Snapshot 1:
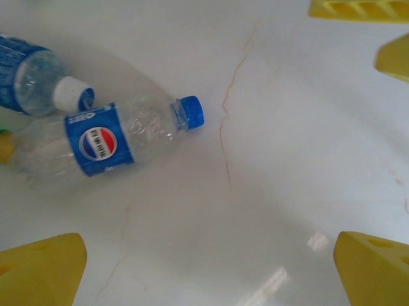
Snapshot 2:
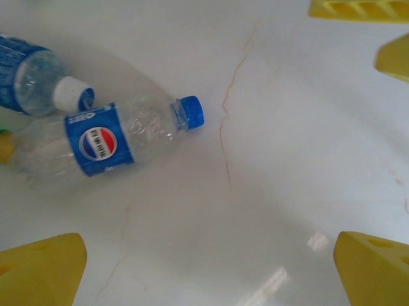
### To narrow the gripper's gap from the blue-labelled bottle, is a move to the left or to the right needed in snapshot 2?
Left

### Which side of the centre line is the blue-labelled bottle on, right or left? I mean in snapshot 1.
Left

